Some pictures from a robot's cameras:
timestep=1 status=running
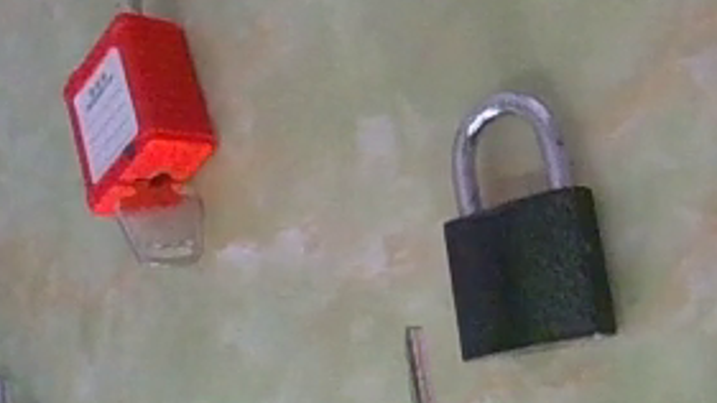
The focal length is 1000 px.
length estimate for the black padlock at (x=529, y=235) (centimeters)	5.1
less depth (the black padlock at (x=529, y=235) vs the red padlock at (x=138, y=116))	black padlock
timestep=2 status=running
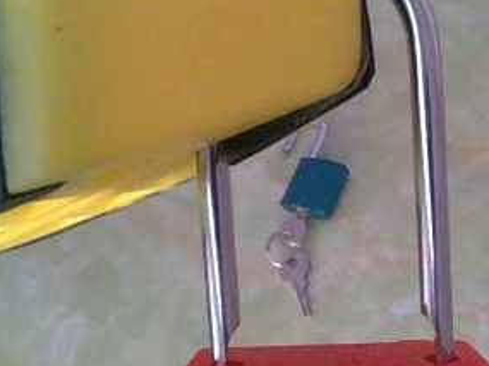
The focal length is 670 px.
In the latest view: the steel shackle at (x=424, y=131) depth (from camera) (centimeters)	8.0
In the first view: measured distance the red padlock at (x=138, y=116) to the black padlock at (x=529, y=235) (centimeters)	13.0
